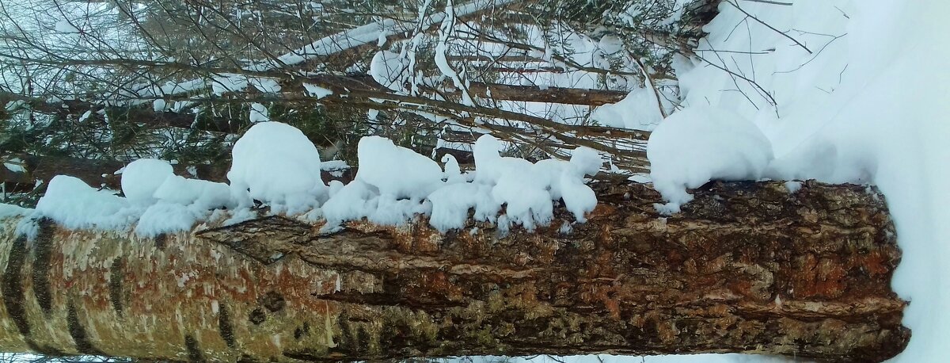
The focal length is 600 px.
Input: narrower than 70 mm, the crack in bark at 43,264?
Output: yes
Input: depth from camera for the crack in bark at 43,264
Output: 129.5 cm, roughly.
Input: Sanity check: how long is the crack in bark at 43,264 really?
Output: 21.0 cm, roughly.
